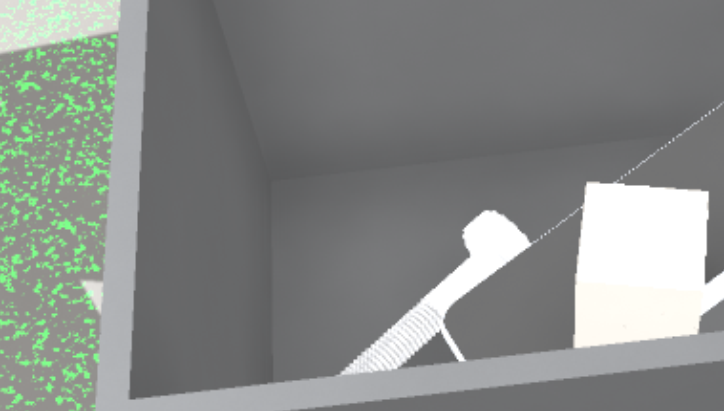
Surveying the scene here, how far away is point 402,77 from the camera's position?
562 mm

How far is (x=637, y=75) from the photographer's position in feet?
1.85

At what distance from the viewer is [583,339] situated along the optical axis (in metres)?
0.46

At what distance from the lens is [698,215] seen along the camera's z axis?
0.45 m

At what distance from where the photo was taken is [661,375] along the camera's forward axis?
0.35 meters

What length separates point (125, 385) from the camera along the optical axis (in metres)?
0.36

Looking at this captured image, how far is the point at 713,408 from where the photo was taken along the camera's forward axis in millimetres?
362

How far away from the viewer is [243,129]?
559mm
